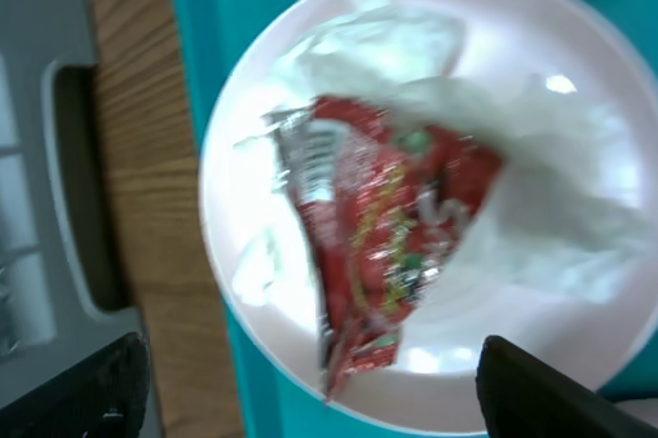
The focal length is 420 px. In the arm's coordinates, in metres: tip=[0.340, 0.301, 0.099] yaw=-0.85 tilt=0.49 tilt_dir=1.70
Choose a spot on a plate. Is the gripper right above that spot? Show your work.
Plate: pixel (639, 127)
Where the gripper would land: (366, 294)
Gap right in the picture ≈ 0.077 m
Gap up in the picture ≈ 0.054 m
Picture right, in the arm's axes = (cos(yaw), sin(yaw)) = (cos(-0.85), sin(-0.85)) = (0.660, -0.751)
Picture up, in the arm's axes = (-sin(yaw), cos(yaw)) = (0.751, 0.660)
Move = gap right × picture right + gap up × picture up = 0.077 × (0.660, -0.751) + 0.054 × (0.751, 0.660) = (0.091, -0.022) m
Goal = tip + move = (0.340, 0.301) + (0.091, -0.022) = (0.431, 0.279) m
Distance to move = √(0.091² + (-0.022)²) = 0.094 m
Lined up (within 0.02 m)? 0.094 ≥ 0.02, so no
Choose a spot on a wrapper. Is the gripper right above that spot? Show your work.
Wrapper: pixel (380, 231)
Where the gripper would land: (366, 294)
Gap right in the picture ≈ 0.004 m
Gap up in the picture ≈ 0.022 m
Picture right, in the arm's axes = (cos(yaw), sin(yaw)) = (cos(-0.85), sin(-0.85)) = (0.660, -0.751)
Picture up, in the arm's axes = (-sin(yaw), cos(yaw)) = (0.751, 0.660)
Move = gap right × picture right + gap up × picture up = 0.004 × (0.660, -0.751) + 0.022 × (0.751, 0.660) = (0.019, 0.012) m
Goal = tip + move = (0.340, 0.301) + (0.019, 0.012) = (0.359, 0.313) m
Distance to move = √(0.019² + 0.012²) = 0.022 m
Lined up (within 0.02 m)? 0.022 ≥ 0.02, so no
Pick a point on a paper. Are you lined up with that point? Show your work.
Paper: pixel (537, 194)
Where the gripper would land: (366, 294)
Gap right in the picture ≈ 0.049 m
Gap up in the picture ≈ 0.029 m
Picture right, in the arm's axes = (cos(yaw), sin(yaw)) = (cos(-0.85), sin(-0.85)) = (0.660, -0.751)
Picture up, in the arm's axes = (-sin(yaw), cos(yaw)) = (0.751, 0.660)
Move = gap right × picture right + gap up × picture up = 0.049 × (0.660, -0.751) + 0.029 × (0.751, 0.660) = (0.054, -0.018) m
Goal = tip + move = (0.340, 0.301) + (0.054, -0.018) = (0.394, 0.283) m
Distance to move = √(0.054² + (-0.018)²) = 0.057 m
Lined up (within 0.02 m)? 0.057 ≥ 0.02, so no
